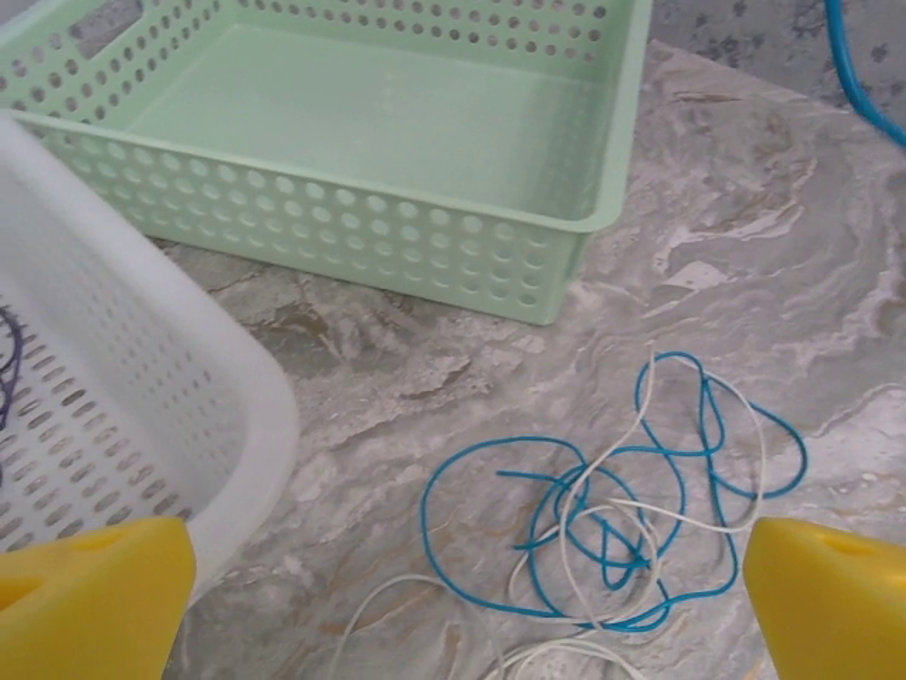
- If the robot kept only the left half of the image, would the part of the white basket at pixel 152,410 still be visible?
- yes
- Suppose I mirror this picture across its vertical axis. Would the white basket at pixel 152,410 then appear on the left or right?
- right
